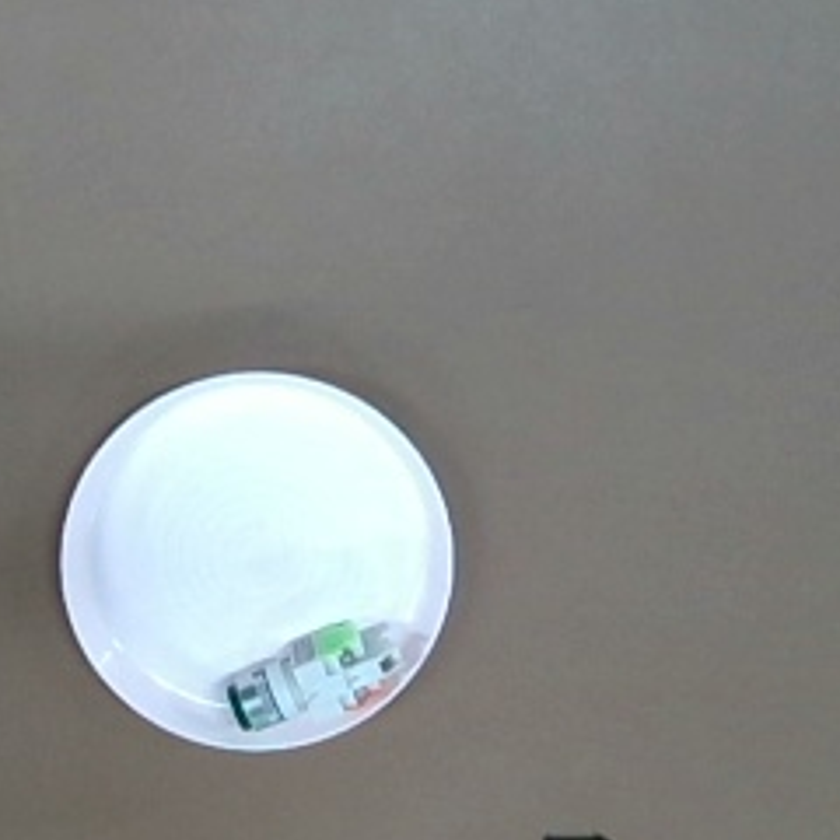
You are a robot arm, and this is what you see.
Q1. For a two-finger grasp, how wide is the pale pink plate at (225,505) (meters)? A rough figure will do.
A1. 0.18 m

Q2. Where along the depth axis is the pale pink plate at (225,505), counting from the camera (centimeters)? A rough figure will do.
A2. 64 cm

